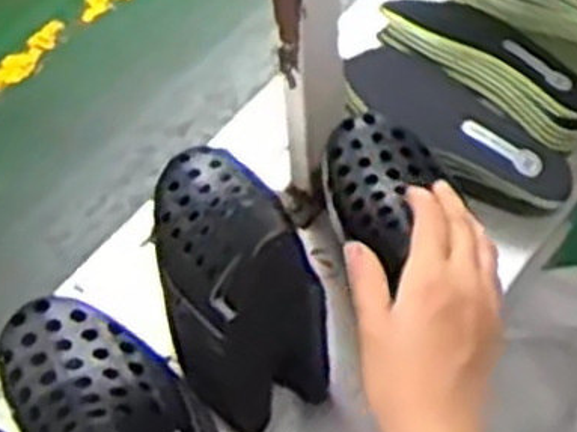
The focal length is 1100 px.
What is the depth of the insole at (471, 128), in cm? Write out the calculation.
Edge pixels: (352, 57), (562, 205)
Real span ≈ 17.6 cm
Span in pixels = √((562 − 352)² + (205 − 57)²) = 257 px
Distance = focal length × real span / span in pixels = 1100 × 17.6 / 257 = 75.3 cm
